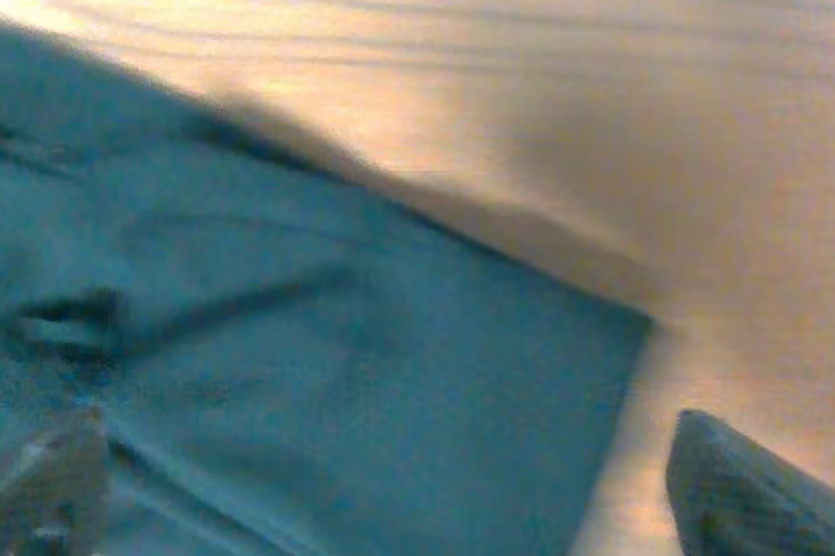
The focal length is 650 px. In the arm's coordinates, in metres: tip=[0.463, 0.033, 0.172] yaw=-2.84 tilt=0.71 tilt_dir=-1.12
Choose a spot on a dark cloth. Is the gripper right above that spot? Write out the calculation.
Dark cloth: pixel (41, 247)
Where the gripper would land: (439, 428)
Gap right in the image ≈ -0.177 m
Gap up in the image ≈ 0.075 m
Image right, in the arm's axes = (cos(yaw), sin(yaw)) = (cos(-2.84), sin(-2.84)) = (-0.955, -0.297)
Image up, in the arm's axes = (-sin(yaw), cos(yaw)) = (0.297, -0.955)
Move = gap right × image right + gap up × image up = -0.177 × (-0.955, -0.297) + 0.075 × (0.297, -0.955) = (0.191, -0.019) m
Target = tip + move = (0.463, 0.033) + (0.191, -0.019) = (0.654, 0.014) m
Distance to move = √(0.191² + (-0.019)²) = 0.192 m
Lined up (within 0.02 m)? 0.192 ≥ 0.02, so no
